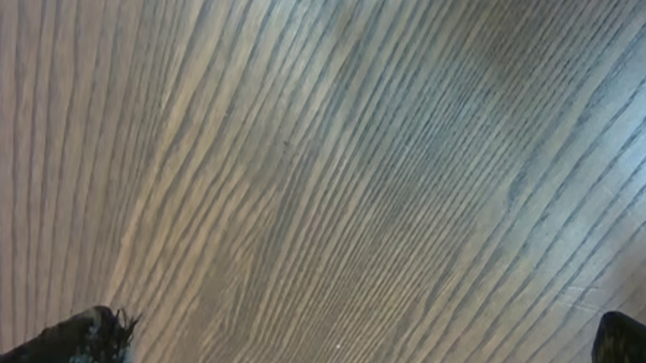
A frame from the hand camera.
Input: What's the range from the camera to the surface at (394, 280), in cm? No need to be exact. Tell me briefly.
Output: The depth is 26 centimetres.
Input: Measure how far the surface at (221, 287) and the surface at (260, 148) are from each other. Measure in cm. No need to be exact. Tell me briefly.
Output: Close to 10 centimetres.
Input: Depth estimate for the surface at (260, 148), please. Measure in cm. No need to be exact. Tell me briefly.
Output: 24 centimetres, roughly.
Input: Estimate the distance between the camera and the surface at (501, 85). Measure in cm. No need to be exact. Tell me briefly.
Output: Its depth is about 20 centimetres.
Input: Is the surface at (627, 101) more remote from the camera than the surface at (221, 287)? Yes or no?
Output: No
